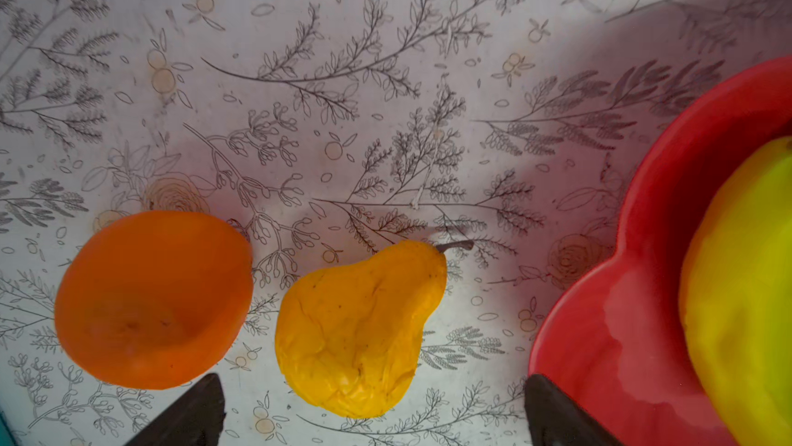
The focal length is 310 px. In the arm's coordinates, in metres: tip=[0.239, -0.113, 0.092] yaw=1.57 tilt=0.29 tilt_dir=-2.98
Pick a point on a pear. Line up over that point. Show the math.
Pear: at (357, 332)
Spot straight below the gripper: (385, 323)
Offset right in the picture ≈ -0.011 m
Offset up in the picture ≈ -0.003 m
Picture right, in the arm's axes = (cos(yaw), sin(yaw)) = (cos(1.57), sin(1.57)) = (0.001, 1.000)
Picture up, in the arm's axes = (-sin(yaw), cos(yaw)) = (-1.000, 0.001)
Move = offset right · picture right + offset up · picture up = -0.011 · (0.001, 1.000) + (-0.003) · (-1.000, 0.001) = (0.003, -0.011) m
Target = tip + move = (0.239, -0.113) + (0.003, -0.011) = (0.242, -0.124) m
Length of the move = √(0.003² + (-0.011)²) = 0.011 m
Lined up before moving (within 0.02 m)? 0.011 < 0.02, so yes
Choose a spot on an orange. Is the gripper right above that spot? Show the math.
Orange: at (152, 297)
Spot straight below the gripper: (385, 323)
Offset right in the picture ≈ -0.091 m
Offset up in the picture ≈ 0.012 m
Picture right, in the arm's axes = (cos(yaw), sin(yaw)) = (cos(1.57), sin(1.57)) = (0.001, 1.000)
Picture up, in the arm's axes = (-sin(yaw), cos(yaw)) = (-1.000, 0.001)
Move = offset right · picture right + offset up · picture up = -0.091 · (0.001, 1.000) + 0.012 · (-1.000, 0.001) = (-0.012, -0.091) m
Target = tip + move = (0.239, -0.113) + (-0.012, -0.091) = (0.227, -0.204) m
Length of the move = √((-0.012)² + (-0.091)²) = 0.092 m
Lined up (within 0.02 m)? 0.092 ≥ 0.02, so no
